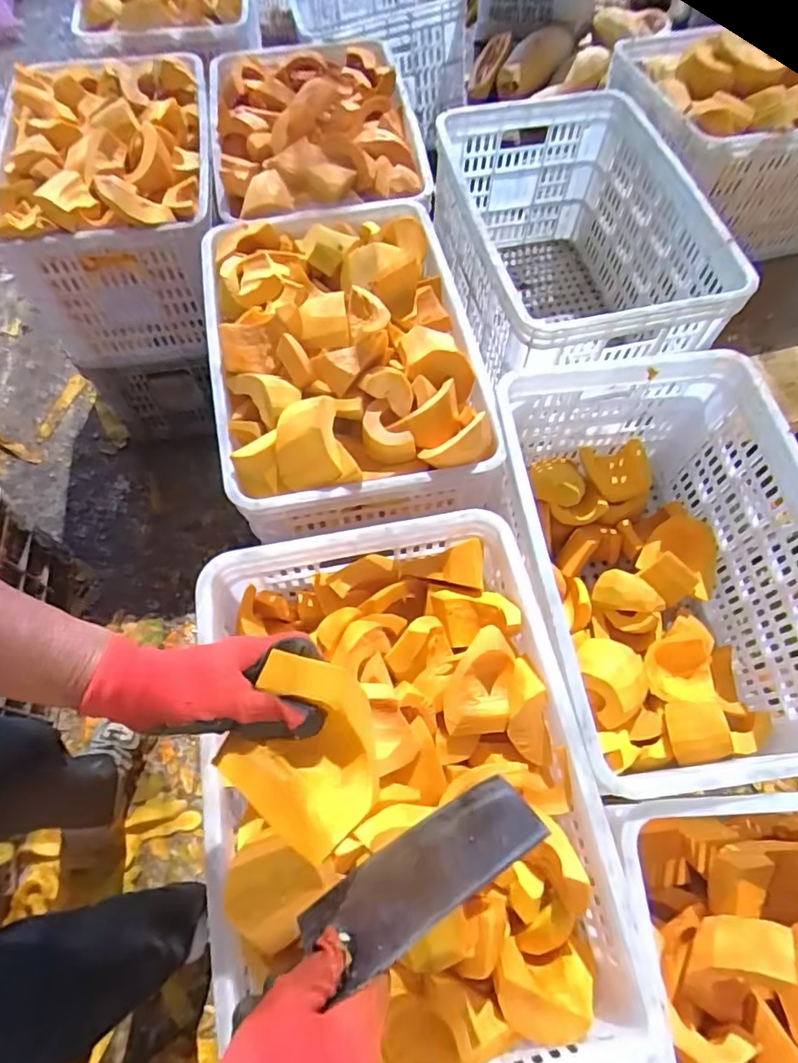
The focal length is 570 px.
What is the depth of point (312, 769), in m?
0.365
